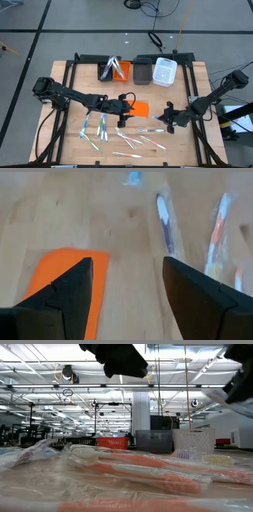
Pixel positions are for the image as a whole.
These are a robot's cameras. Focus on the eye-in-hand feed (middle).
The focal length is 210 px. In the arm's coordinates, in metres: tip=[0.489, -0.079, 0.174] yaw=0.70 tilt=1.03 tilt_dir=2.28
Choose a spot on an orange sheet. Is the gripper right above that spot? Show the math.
Orange sheet: at (52, 264)
Spot straight below the gripper: (119, 336)
Error right in the picture ≈ -0.091 m
Error up in the picture ≈ 0.092 m
Picture right, in the arm's axes = (cos(yaw), sin(yaw)) = (cos(0.70), sin(0.70)) = (0.765, 0.644)
Picture up, in the arm's axes = (-sin(yaw), cos(yaw)) = (-0.644, 0.765)
Move = error right × picture right + error up × picture up = -0.091 × (0.765, 0.644) + 0.092 × (-0.644, 0.765) = (-0.129, 0.012) m
New position = tip + move = (0.489, -0.079) + (-0.129, 0.012) = (0.360, -0.067) m
Distance to move = √((-0.129)² + 0.012²) = 0.130 m
Lined up (within 0.02 m)? 0.130 ≥ 0.02, so no
